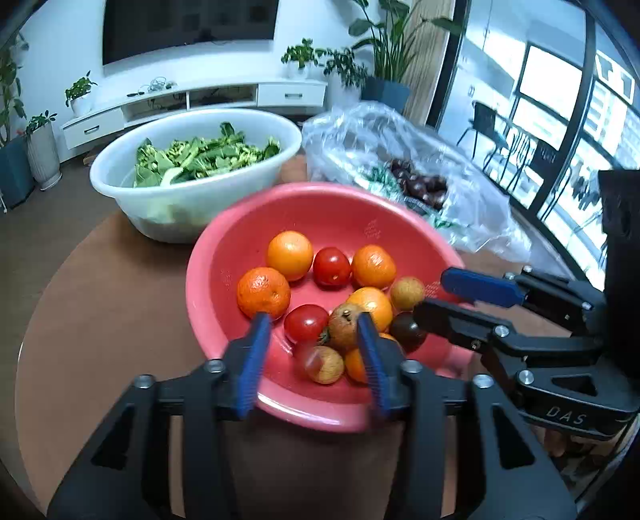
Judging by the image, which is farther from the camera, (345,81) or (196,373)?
(345,81)

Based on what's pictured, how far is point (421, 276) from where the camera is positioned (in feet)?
0.635

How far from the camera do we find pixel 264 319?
0.114m

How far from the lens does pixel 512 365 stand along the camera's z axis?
0.067m

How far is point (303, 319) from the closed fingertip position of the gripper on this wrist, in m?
0.028

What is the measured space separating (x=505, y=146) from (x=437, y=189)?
2.642 metres

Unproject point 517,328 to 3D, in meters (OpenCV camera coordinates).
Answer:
(0.232, 0.081, 0.200)

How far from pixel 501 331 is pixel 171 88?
1.979 metres

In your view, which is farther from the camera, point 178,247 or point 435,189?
point 435,189

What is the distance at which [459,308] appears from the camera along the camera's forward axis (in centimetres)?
10.6

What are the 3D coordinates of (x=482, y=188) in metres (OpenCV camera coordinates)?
(0.236, -0.094, 0.275)

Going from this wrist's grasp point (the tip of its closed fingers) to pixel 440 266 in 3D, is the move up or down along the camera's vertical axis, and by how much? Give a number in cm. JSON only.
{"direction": "up", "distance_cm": 2.7}

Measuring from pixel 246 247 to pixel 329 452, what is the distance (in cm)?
15.8

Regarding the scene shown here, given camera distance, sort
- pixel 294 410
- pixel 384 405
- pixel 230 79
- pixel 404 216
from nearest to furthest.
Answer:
1. pixel 384 405
2. pixel 294 410
3. pixel 404 216
4. pixel 230 79

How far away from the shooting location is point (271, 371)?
0.459 ft

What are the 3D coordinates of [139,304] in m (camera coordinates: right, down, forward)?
(-0.146, 0.040, 0.169)

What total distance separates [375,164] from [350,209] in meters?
0.058

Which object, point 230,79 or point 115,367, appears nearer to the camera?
point 115,367

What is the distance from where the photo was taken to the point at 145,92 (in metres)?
1.151

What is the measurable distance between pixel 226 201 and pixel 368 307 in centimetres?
13.4

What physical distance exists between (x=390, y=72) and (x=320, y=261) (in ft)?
7.085

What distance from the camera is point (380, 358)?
0.274 ft

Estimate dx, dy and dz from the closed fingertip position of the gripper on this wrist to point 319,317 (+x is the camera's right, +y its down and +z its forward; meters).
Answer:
(0.005, 0.005, 0.028)

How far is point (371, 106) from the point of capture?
248 mm

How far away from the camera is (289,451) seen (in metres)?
0.118

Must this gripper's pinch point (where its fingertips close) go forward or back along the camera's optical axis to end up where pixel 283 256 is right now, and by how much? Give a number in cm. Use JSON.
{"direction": "forward", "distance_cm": 5.5}

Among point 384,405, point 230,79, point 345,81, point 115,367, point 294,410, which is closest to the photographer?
point 384,405
